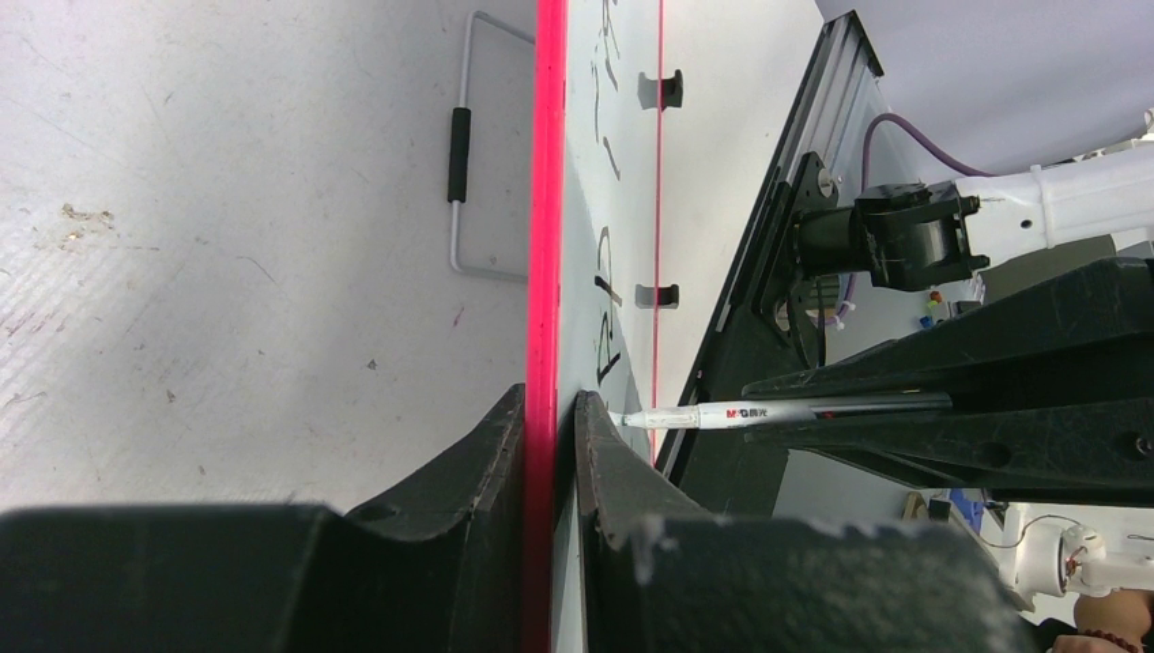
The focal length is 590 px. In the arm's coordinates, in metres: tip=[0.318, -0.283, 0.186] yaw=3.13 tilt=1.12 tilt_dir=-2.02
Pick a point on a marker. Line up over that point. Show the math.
Marker: pixel (715, 415)
Where the gripper would land: (324, 384)
Error right in the picture: about 0.096 m
Error up in the picture: about -0.009 m
Picture right, in the arm's axes = (cos(yaw), sin(yaw)) = (cos(3.13), sin(3.13)) = (-1.000, 0.012)
Picture up, in the arm's axes = (-sin(yaw), cos(yaw)) = (-0.012, -1.000)
Move = error right * picture right + error up * picture up = 0.096 * (-1.000, 0.012) + (-0.009) * (-0.012, -1.000) = (-0.096, 0.010) m
Target = tip + move = (0.318, -0.283) + (-0.096, 0.010) = (0.222, -0.273) m
Distance to move = sqrt((-0.096)^2 + 0.010^2) = 0.097 m
Lined up already (within 0.02 m)? 0.097 >= 0.02, so no
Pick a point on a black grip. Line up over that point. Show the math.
Black grip: pixel (463, 116)
Where the gripper would land: (324, 384)
Error right in the picture: about 0.070 m
Error up in the picture: about 0.152 m
Picture right, in the arm's axes = (cos(yaw), sin(yaw)) = (cos(3.13), sin(3.13)) = (-1.000, 0.012)
Picture up, in the arm's axes = (-sin(yaw), cos(yaw)) = (-0.012, -1.000)
Move = error right * picture right + error up * picture up = 0.070 * (-1.000, 0.012) + 0.152 * (-0.012, -1.000) = (-0.072, -0.151) m
Target = tip + move = (0.318, -0.283) + (-0.072, -0.151) = (0.246, -0.434) m
Distance to move = sqrt((-0.072)^2 + (-0.151)^2) = 0.167 m
Lined up already (within 0.02 m)? 0.167 >= 0.02, so no
